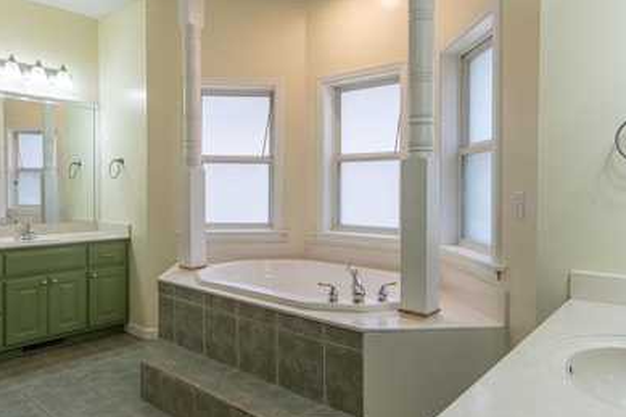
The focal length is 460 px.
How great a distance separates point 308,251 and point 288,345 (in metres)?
1.46

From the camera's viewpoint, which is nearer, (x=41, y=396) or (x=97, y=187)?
(x=41, y=396)

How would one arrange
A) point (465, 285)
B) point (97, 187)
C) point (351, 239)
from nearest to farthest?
point (465, 285) → point (351, 239) → point (97, 187)

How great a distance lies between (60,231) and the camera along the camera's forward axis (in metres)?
3.89

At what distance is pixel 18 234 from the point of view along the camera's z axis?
3630mm

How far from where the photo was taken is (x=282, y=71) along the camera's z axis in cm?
367

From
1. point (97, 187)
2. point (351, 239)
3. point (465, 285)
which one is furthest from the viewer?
point (97, 187)

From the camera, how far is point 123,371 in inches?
123

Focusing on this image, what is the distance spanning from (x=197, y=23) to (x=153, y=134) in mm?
962

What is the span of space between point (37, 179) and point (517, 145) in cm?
367

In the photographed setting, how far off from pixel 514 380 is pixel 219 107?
3273 millimetres

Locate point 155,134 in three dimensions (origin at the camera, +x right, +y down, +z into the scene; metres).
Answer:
(-1.29, -0.61, 3.66)

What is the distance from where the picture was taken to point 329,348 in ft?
6.96

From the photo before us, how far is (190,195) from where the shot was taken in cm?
325

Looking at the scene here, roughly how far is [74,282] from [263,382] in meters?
2.01

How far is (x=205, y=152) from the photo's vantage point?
3823mm

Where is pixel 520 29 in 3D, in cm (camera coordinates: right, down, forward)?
(85, -73, 184)

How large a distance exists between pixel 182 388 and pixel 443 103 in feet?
7.09

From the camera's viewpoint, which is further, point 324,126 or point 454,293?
point 324,126

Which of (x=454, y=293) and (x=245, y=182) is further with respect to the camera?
(x=245, y=182)

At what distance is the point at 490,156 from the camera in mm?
2398

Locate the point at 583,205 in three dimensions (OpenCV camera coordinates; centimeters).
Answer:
(98, -2, 168)

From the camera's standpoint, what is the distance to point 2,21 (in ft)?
11.3
